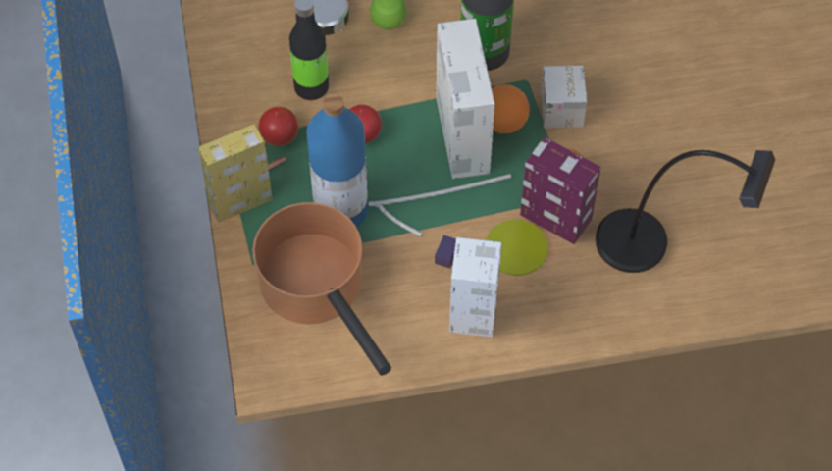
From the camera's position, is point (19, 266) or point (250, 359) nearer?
point (250, 359)

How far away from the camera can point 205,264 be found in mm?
3561

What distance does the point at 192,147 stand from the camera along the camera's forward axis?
12.146 feet

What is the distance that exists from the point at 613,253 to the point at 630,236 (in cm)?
3.9

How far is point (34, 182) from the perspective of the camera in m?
3.659

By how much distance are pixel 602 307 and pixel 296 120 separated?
1.952 feet

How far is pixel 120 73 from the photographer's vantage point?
376.7 cm

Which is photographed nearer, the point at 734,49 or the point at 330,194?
the point at 330,194

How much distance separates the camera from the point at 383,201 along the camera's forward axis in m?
2.857

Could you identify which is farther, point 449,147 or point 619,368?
point 619,368

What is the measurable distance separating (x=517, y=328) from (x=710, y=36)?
0.669m

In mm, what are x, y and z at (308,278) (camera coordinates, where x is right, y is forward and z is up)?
(-172, 2789, -68)

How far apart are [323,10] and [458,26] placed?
0.330 m

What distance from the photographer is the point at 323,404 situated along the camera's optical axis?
8.832 feet

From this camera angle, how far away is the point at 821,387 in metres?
3.425

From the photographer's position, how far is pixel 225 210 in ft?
9.260

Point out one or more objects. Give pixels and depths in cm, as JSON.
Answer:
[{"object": "bottle", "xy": [308, 53], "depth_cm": 284.8}]

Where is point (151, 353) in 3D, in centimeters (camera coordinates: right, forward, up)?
(-52.1, 343.5, -23.3)
